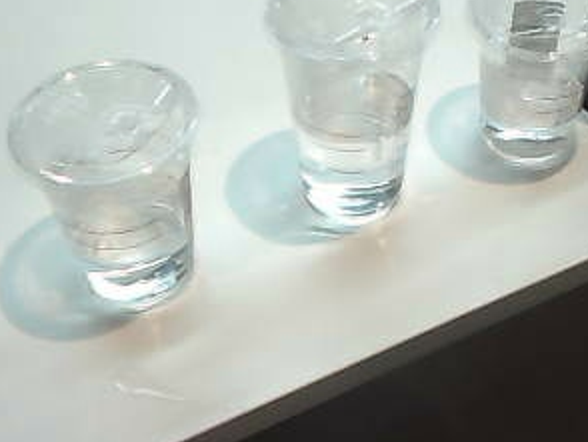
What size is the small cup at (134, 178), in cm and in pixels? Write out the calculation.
Real span ≈ 13.7 cm
Opposite edges: (70, 69), (189, 270)
Apparent span = sqrt((189 - 70)^2 + (270 - 69)^2) = 234 px
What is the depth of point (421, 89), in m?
0.668
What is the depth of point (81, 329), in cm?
52.3
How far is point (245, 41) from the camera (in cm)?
71.5
